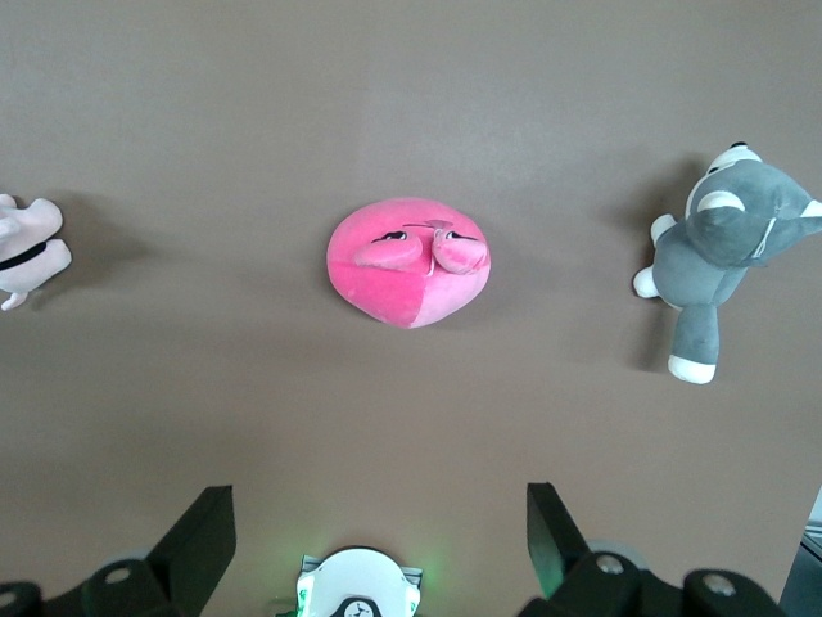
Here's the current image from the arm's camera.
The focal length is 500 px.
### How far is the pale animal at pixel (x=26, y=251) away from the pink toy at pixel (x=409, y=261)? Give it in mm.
about 473 mm

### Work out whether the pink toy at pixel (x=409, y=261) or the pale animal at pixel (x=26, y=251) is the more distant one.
the pale animal

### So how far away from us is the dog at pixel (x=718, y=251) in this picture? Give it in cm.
about 54.1 cm

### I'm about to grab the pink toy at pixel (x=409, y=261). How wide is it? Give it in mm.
about 183 mm

